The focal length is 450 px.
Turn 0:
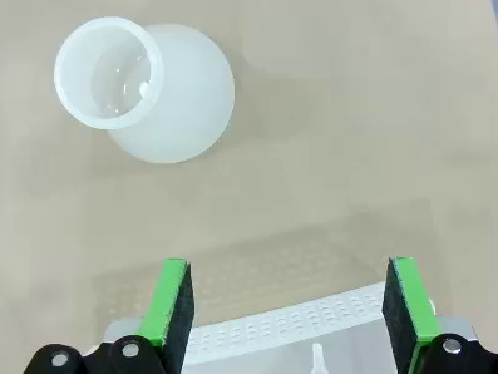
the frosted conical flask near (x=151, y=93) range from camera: 7 inches
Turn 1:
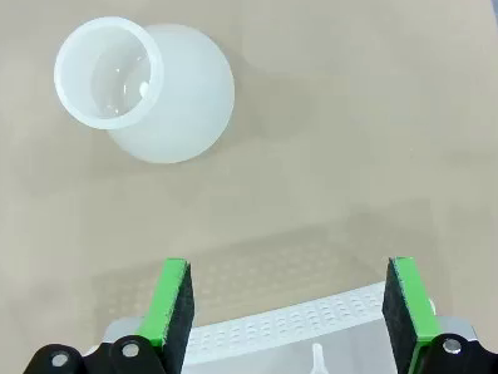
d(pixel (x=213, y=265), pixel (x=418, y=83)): 9 inches
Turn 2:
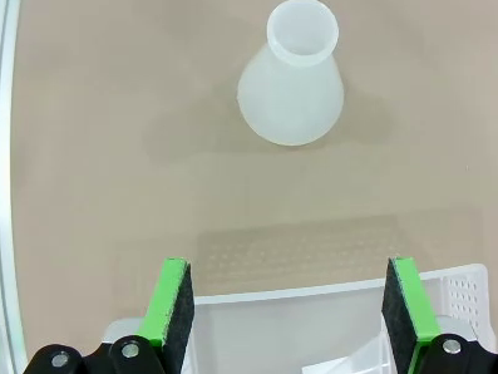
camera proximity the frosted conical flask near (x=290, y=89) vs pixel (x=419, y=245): The frosted conical flask near (x=290, y=89)
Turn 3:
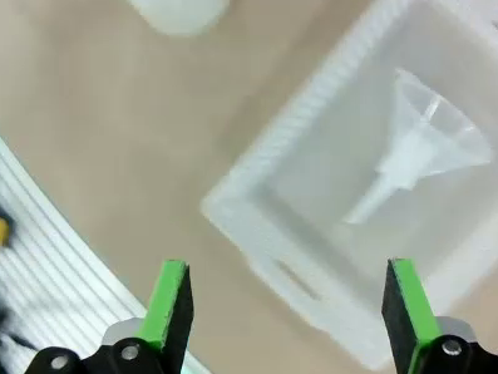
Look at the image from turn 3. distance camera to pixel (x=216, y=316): 19 inches
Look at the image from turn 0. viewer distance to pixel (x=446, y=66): 14 inches
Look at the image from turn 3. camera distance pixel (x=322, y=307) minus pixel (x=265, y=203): -3 inches
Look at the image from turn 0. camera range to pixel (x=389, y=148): 14 inches
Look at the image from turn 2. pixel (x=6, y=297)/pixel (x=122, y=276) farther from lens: Pixel (x=6, y=297)
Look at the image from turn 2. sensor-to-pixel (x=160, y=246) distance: 17 inches
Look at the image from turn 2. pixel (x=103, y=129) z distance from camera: 18 inches
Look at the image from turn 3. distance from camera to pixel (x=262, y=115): 17 inches
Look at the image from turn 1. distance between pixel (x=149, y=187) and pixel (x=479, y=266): 12 inches
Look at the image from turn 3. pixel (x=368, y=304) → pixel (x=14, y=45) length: 22 inches
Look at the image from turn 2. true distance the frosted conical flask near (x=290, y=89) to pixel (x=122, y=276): 10 inches
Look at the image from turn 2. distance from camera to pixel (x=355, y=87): 18 inches
